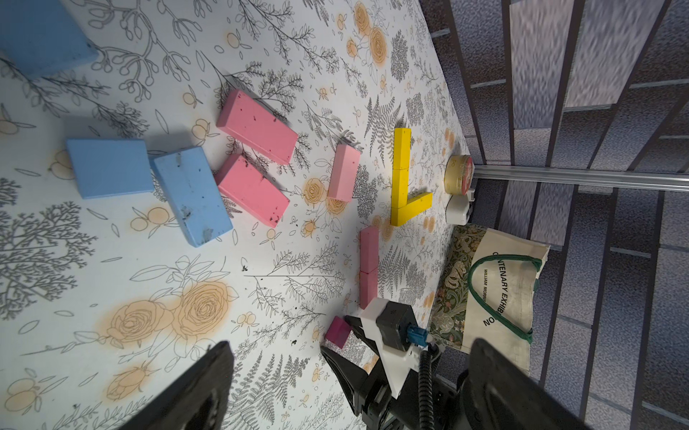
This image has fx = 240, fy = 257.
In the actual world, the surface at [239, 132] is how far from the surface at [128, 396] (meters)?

The distance is about 0.185 m.

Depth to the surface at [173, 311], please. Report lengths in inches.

Approximately 6.9 in.

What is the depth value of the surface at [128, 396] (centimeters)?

I'd estimate 16.2 cm.

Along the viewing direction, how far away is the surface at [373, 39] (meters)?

The camera is 0.304 m from the surface at [373, 39].

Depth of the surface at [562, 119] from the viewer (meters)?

Close to 0.568 m.

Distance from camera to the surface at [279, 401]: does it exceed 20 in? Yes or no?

no

